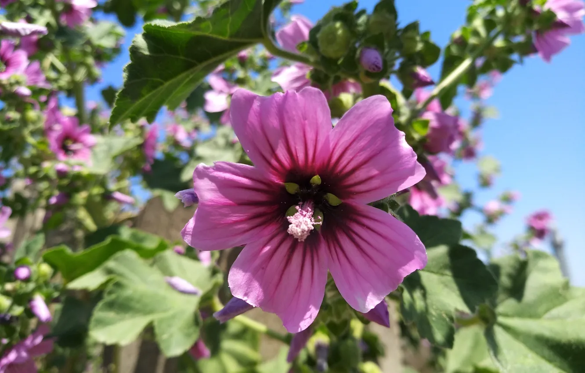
Taking depth into account, what's the distance between the flower petal seen at column 369, row 253 and the purple flower bud seen at column 232, row 310 in inches? Leave out the unit.

1.8

distance from camera to the purple flower bud seen at column 232, row 310 in inches? Leave out the unit.

7.1

Which of the green stem seen at column 454, row 74 and the flower petal seen at column 369, row 253 is at the front, depth-wise?

flower petal

What depth would a depth sensor at the camera report for the green seed pod seen at column 334, row 40 in inches? Leave out the unit.

7.5

